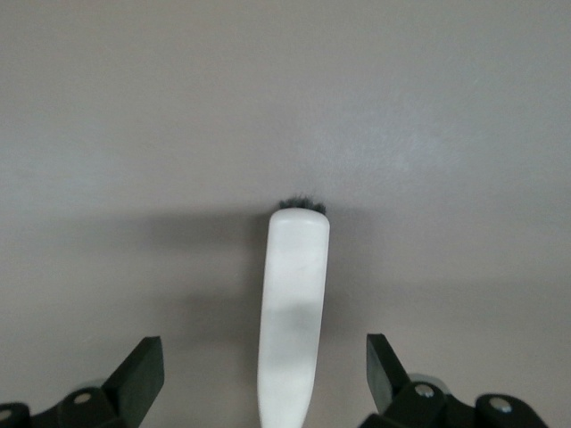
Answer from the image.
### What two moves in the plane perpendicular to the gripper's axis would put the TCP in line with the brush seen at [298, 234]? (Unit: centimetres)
It's 1.8 cm to the right and 4.3 cm up.

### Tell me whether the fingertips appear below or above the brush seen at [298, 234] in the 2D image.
In the 2D image, the fingertips are below the brush seen at [298, 234].

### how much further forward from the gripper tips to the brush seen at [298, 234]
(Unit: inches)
I'd say 2.1 in.

